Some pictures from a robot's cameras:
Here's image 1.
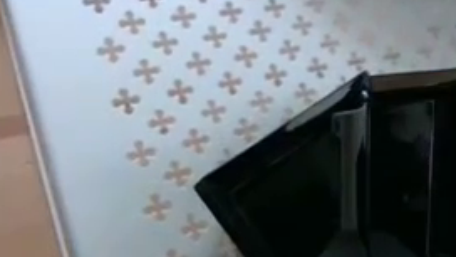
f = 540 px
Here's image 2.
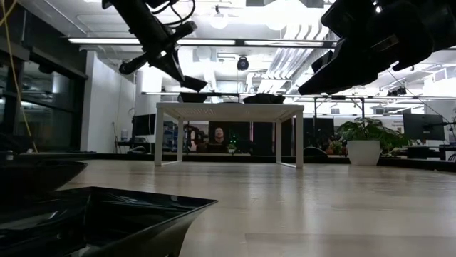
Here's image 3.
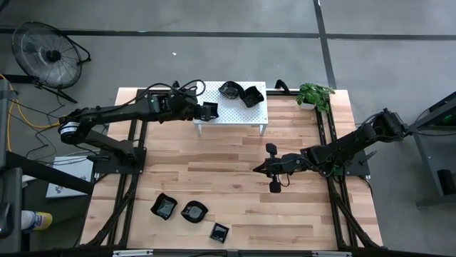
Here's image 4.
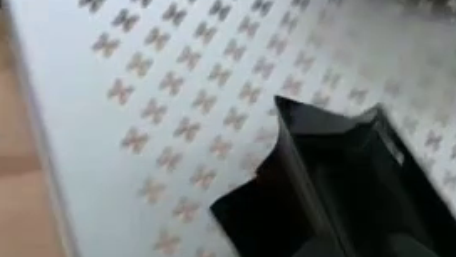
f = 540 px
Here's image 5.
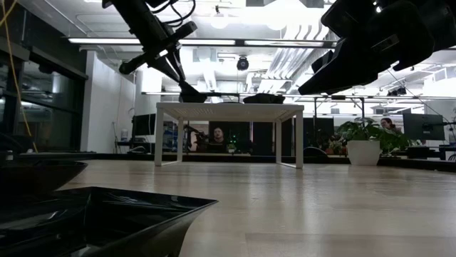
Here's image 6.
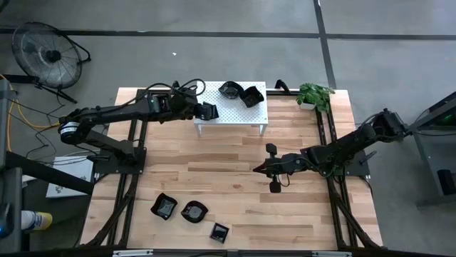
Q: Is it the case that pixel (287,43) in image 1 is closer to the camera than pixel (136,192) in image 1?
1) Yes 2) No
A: 2
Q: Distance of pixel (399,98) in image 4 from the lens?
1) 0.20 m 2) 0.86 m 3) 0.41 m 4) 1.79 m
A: 1
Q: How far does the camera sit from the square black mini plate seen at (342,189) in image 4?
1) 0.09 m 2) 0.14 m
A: 2
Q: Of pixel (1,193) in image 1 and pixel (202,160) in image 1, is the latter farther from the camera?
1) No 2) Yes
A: 1
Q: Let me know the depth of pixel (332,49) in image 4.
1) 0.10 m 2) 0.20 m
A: 2
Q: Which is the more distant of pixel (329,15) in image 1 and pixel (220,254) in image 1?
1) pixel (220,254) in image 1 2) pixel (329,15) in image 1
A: 2
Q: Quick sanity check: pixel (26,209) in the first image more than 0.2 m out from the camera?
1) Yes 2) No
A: 1
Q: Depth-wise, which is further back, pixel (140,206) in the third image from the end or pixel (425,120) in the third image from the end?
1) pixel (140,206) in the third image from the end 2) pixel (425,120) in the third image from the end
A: 2
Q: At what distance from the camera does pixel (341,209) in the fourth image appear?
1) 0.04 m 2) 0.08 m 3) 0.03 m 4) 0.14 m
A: 4
